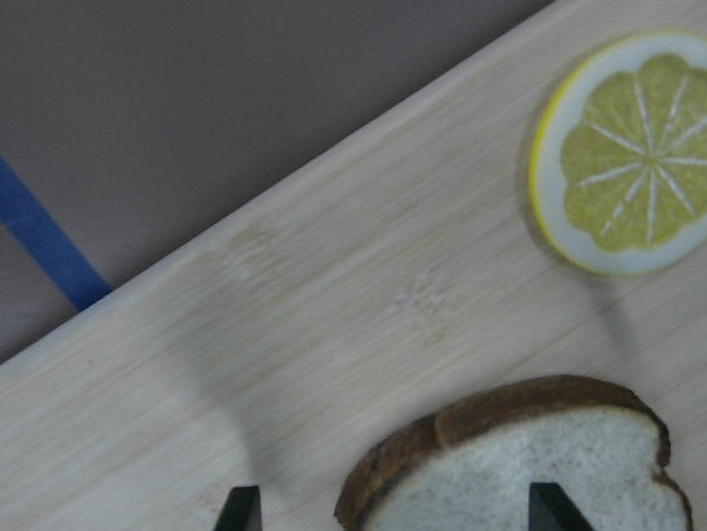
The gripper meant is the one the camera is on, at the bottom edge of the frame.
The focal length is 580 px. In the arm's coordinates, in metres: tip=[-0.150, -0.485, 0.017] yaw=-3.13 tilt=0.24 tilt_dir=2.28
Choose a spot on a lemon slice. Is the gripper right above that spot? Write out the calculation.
Lemon slice: pixel (637, 154)
Going straight down, the gripper lands at: (393, 512)
Offset right in the image: about 0.060 m
Offset up in the image: about 0.094 m
Image right, in the arm's axes = (cos(yaw), sin(yaw)) = (cos(-3.13), sin(-3.13)) = (-1.000, -0.012)
Image up, in the arm's axes = (-sin(yaw), cos(yaw)) = (0.012, -1.000)
Move = offset right * image right + offset up * image up = 0.060 * (-1.000, -0.012) + 0.094 * (0.012, -1.000) = (-0.059, -0.095) m
Goal = tip + move = (-0.150, -0.485) + (-0.059, -0.095) = (-0.209, -0.580) m
Distance to move = sqrt((-0.059)^2 + (-0.095)^2) = 0.112 m
Lined up (within 0.02 m)? 0.112 >= 0.02, so no
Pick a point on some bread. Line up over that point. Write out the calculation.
Bread: pixel (523, 501)
Going straight down, the gripper lands at: (393, 512)
Offset right in the image: about 0.036 m
Offset up in the image: about 0.003 m
Image right, in the arm's axes = (cos(yaw), sin(yaw)) = (cos(-3.13), sin(-3.13)) = (-1.000, -0.012)
Image up, in the arm's axes = (-sin(yaw), cos(yaw)) = (0.012, -1.000)
Move = offset right * image right + offset up * image up = 0.036 * (-1.000, -0.012) + 0.003 * (0.012, -1.000) = (-0.036, -0.003) m
Goal = tip + move = (-0.150, -0.485) + (-0.036, -0.003) = (-0.186, -0.488) m
Distance to move = sqrt((-0.036)^2 + (-0.003)^2) = 0.036 m
Lined up before the move (within 0.02 m)? 0.036 >= 0.02, so no
